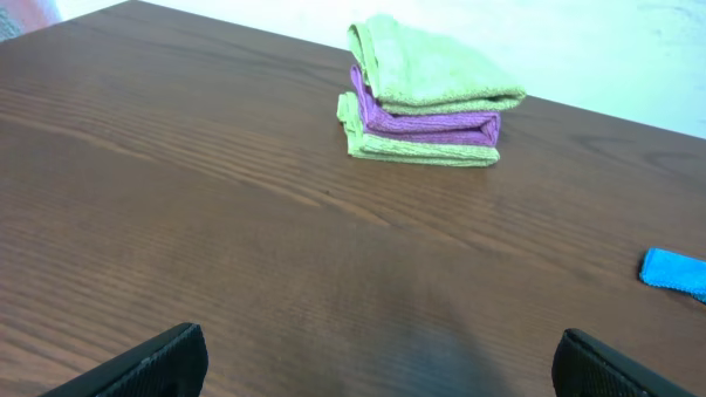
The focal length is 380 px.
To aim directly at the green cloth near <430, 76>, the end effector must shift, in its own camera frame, up.
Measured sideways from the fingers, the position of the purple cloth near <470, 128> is 91 millimetres to the right.
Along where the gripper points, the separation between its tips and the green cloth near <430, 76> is 300 millimetres.
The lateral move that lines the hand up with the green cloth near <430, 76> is 49 millimetres to the right.
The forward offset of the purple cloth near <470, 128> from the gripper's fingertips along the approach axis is 303 millimetres.
